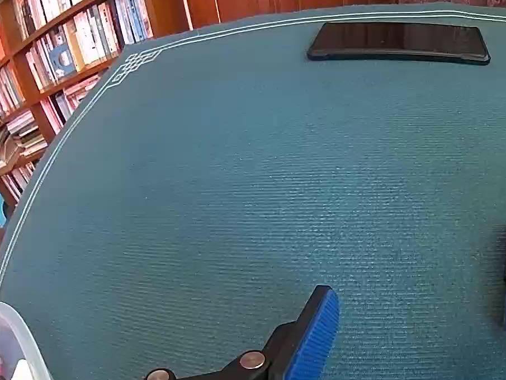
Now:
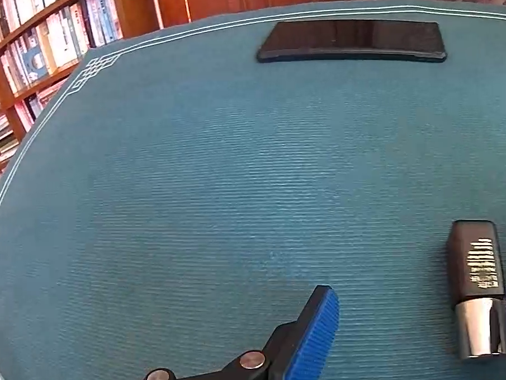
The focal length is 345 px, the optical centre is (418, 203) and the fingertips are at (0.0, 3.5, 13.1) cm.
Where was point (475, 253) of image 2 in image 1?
out of view
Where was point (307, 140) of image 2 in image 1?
[347, 139]
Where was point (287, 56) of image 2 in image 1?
[336, 55]
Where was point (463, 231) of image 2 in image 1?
out of view
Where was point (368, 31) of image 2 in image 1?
[413, 34]
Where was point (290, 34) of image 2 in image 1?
[338, 34]
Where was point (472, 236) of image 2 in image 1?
out of view
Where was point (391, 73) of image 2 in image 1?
[435, 74]
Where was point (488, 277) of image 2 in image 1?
out of view
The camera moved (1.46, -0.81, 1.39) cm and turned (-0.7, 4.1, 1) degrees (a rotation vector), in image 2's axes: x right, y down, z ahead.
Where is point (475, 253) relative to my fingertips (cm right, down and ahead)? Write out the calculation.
Same point in image 1: out of view, so can't triangulate
Estimated depth: about 13.7 cm
Right of the camera = (x - centre x) * depth / focal length = (475 - 418) * 13.7 / 345 = 2.3 cm
Down from the camera = (y - centre y) * depth / focal length = (253 - 203) * 13.7 / 345 = 2.0 cm
Offset = (right, down, depth) - fingertips = (2.3, 2.0, 13.7) - (0.0, 3.5, 13.1) = (2.3, -1.5, 0.6) cm
Between the fingers? maybe
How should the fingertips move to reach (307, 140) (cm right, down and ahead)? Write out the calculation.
Same point in image 1: (347, 139)
Lens distortion: too large to triangulate
Estimated depth: about 19.9 cm
Right of the camera: about -6.8 cm
Down from the camera: about -3.8 cm
Offset = (right, down, depth) - fingertips = (-6.8, -3.8, 19.9) - (0.0, 3.5, 13.1) = (-6.8, -7.3, 6.8) cm
Between the fingers? no
